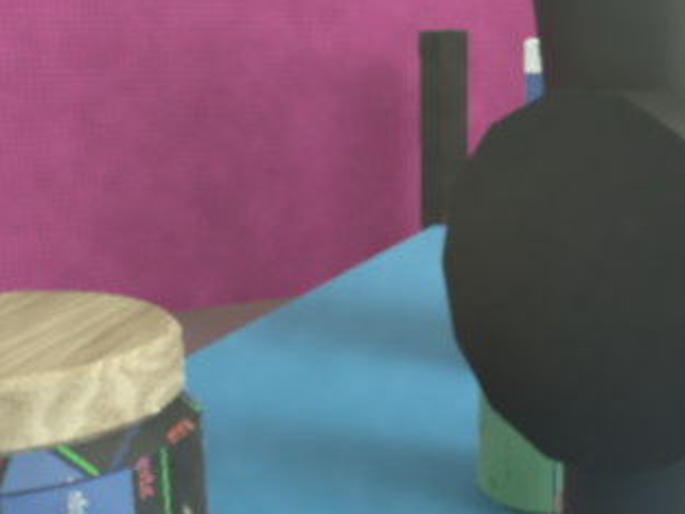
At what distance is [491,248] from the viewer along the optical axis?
10.16 inches

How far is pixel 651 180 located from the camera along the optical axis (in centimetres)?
22.3

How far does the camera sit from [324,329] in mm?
712

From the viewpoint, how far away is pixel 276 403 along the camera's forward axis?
0.58 metres

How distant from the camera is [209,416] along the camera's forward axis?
1.863 ft

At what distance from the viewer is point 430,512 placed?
44.9cm

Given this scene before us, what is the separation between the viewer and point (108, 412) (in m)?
0.24

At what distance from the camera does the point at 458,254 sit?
26.6cm

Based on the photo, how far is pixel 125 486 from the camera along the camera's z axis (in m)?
0.24
